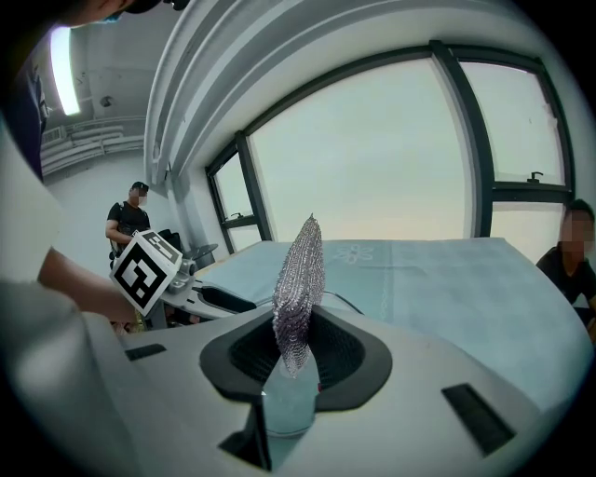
Work out how far the scrubber located at (298, 275) is from the camera's viewpoint. Measure in m.
It's roughly 0.087 m from the lens.
Where along the depth axis is point (248, 203), counting from the camera (m)?
Roughly 1.528 m.
Is the camera closer to point (291, 174) than to point (194, 280)?
No.
Depth ordering question: point (242, 320) in front of point (219, 265) relative to the camera?
Yes.
From the camera, how far is point (218, 183) (m)?
Approximately 1.783 m.
Report the depth value at point (201, 231). Measure in m.
1.847 m or so.
